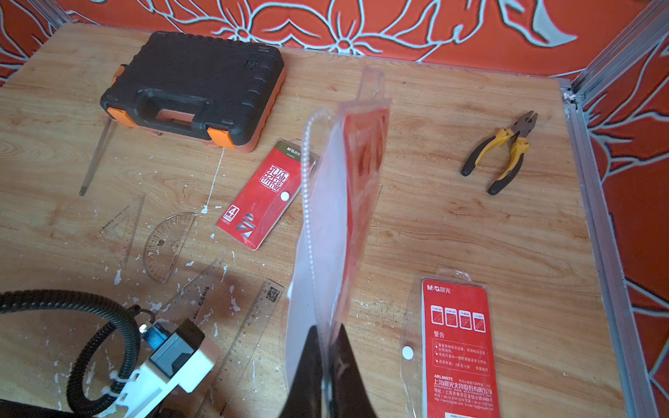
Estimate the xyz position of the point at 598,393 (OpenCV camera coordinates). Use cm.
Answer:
(28.9, 18.9, 25.0)

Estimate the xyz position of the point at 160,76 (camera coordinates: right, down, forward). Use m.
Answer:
(-0.285, -0.204, 0.401)

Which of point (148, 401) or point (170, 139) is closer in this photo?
point (148, 401)

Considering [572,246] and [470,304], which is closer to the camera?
[470,304]

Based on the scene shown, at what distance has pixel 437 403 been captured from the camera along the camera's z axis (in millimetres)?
248

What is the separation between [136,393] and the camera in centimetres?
19.3

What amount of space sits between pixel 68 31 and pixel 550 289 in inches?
42.49

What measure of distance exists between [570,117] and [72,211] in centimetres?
84.6

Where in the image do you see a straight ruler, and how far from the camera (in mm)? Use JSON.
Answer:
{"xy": [253, 317], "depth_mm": 299}

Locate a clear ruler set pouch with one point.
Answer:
(326,216)

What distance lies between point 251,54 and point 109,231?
0.351 m

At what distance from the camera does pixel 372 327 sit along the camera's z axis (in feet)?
0.940

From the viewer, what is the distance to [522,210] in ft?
1.098

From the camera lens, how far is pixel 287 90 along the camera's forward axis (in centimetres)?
45.3

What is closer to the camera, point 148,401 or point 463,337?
point 148,401

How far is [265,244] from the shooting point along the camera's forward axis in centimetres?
33.6

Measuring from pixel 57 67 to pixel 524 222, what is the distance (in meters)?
0.951

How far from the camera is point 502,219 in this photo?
331mm

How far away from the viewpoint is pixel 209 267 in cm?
32.7
